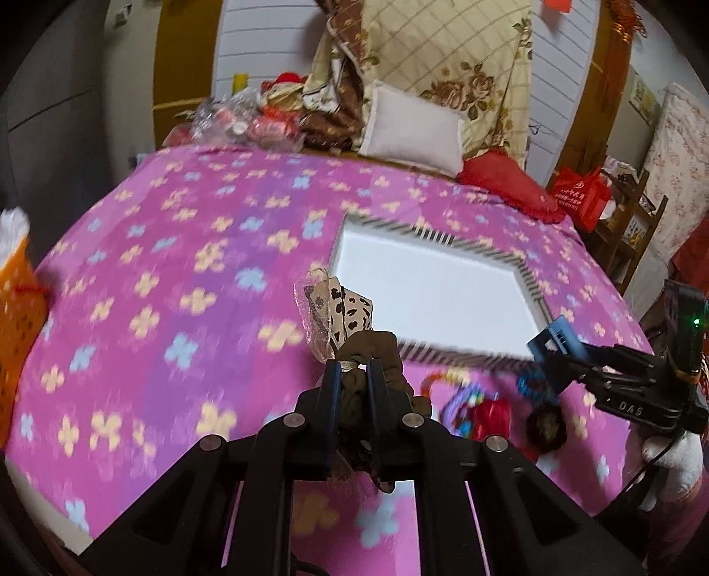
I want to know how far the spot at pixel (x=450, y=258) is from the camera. Roughly 433 millimeters from the viewpoint.
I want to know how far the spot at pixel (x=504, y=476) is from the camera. Roughly 51 millimeters from the viewpoint.
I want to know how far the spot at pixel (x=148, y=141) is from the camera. Roughly 920 millimeters from the viewpoint.
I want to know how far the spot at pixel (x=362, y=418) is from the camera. Roughly 115 millimeters from the viewpoint.
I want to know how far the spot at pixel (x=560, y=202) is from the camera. Roughly 1061 millimeters from the viewpoint.
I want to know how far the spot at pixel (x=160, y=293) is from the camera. Roughly 277 millimeters from the viewpoint.
